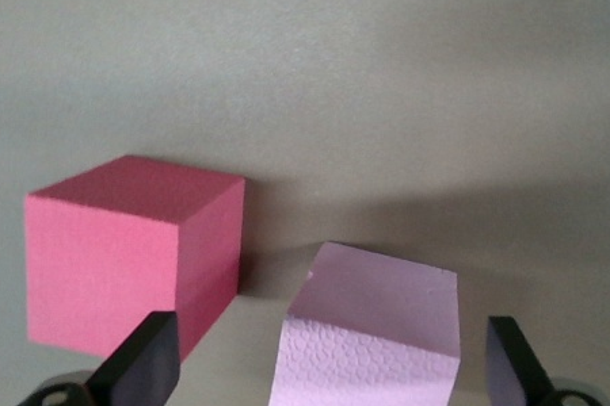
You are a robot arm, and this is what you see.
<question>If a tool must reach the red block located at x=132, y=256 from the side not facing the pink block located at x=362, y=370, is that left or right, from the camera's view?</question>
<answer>left</answer>
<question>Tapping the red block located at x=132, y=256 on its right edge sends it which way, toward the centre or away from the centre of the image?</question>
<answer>away from the centre</answer>
